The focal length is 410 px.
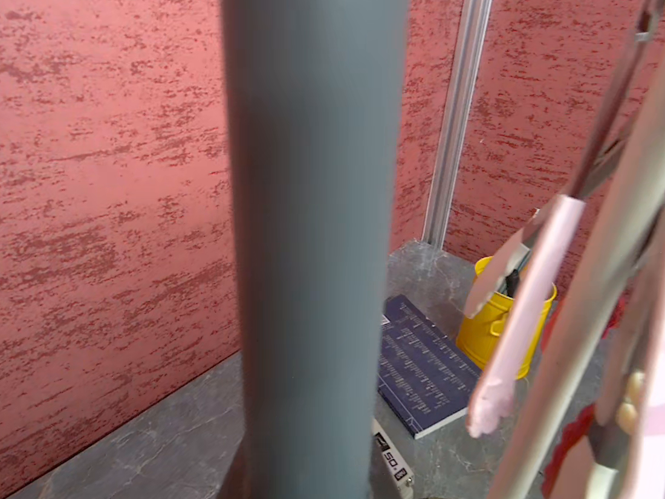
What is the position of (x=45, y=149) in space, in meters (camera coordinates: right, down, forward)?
(-0.217, -0.070, 0.288)

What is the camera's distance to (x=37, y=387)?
358 mm

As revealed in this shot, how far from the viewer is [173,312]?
1.445 feet

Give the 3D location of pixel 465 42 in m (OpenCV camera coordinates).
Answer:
(0.224, -0.330, 0.683)

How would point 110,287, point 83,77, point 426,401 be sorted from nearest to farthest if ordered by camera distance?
1. point 83,77
2. point 110,287
3. point 426,401

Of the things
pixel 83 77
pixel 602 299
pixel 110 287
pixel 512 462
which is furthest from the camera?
pixel 110 287

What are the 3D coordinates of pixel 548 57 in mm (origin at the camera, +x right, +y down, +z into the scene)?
(334, -283, 638)

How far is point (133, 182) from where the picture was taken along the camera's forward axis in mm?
349

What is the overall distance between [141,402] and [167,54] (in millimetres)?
349

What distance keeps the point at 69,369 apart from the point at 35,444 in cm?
7.6

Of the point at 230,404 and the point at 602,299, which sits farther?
the point at 230,404

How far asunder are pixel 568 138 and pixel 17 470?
0.81 m

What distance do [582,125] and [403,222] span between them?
1.027ft

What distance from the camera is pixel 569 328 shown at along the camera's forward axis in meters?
0.22

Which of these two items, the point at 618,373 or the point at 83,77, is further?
the point at 83,77

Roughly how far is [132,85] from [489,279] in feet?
1.03

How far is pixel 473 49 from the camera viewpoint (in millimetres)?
686

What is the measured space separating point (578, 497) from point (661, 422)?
0.06m

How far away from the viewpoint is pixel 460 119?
74.3 centimetres

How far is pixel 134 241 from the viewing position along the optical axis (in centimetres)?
37.2

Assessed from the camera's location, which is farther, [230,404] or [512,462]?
[230,404]

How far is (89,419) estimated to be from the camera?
41.5cm

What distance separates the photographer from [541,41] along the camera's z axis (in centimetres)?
63.5
